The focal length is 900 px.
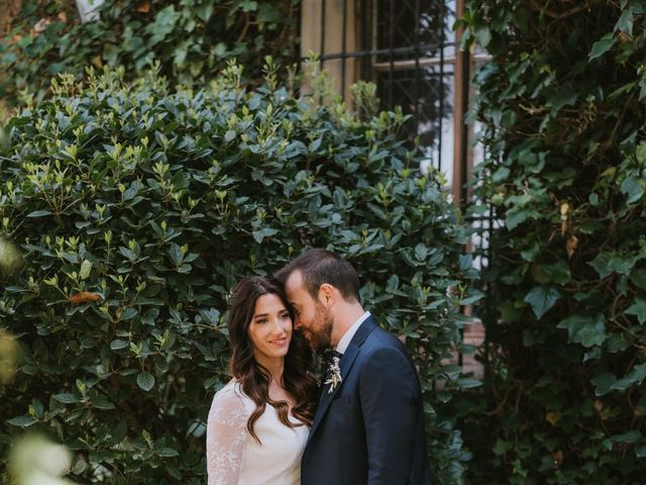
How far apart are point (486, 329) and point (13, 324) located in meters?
2.85

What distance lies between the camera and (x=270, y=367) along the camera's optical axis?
3.51 m

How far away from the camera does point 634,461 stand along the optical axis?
4.96 m

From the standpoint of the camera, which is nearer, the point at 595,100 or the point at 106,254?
the point at 106,254

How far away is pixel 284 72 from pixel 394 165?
2.11 meters

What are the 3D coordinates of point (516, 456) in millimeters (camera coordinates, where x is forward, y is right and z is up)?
(5391, 1162, -1283)

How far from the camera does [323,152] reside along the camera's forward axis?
4.46m

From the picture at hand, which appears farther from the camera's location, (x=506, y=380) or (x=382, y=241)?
(x=506, y=380)

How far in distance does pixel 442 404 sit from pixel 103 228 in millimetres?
2582

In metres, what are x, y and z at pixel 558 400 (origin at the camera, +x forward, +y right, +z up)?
(5.16, 1.36, -0.91)

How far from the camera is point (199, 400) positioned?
3963mm

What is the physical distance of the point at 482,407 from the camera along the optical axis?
17.7ft

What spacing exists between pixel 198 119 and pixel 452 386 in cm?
180

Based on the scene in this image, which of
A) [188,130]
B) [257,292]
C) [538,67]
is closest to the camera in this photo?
[257,292]

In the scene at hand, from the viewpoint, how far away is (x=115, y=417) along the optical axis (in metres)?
4.04

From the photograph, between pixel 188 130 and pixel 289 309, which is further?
pixel 188 130

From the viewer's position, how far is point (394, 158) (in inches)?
188

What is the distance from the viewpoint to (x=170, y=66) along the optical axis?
6465 millimetres

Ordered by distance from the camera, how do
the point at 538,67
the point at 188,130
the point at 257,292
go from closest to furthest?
the point at 257,292 → the point at 188,130 → the point at 538,67

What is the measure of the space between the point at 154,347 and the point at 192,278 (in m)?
0.36

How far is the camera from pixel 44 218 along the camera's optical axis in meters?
3.93

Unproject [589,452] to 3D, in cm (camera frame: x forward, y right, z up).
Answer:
(501, 149, -117)

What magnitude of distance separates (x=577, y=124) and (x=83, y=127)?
2.70 metres
